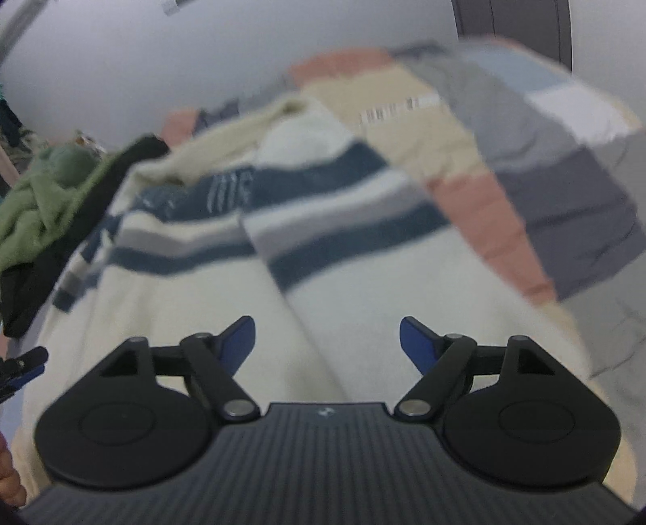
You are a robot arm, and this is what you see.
### I need the actual distance from the striped sweater at column 363, row 275 to pixel column 269, row 148, not the on-screen one. Report lengths in millimeters.
About 259mm.

### Camera-to-pixel column 269, row 148 range in millimeters?
About 399mm.

### Depth to the striped sweater at column 363, row 275, please. Report lengths in millimeters.
About 228mm.

### Pixel column 76, row 211 vs pixel column 160, row 21, which is nearer the lens?
Pixel column 76, row 211.

### Straight-line distance, pixel column 160, row 21 to pixel column 571, row 222 in millimeters?
About 2021mm.

### What's the depth to pixel column 252, row 369 in millimeters?
About 202mm.

### Is distance camera to pixel column 137, row 163 smaller than 1000mm?
Yes.

### Find the distance between pixel column 571, row 222 and the camera. Report lengths in millimeters.
About 212mm.

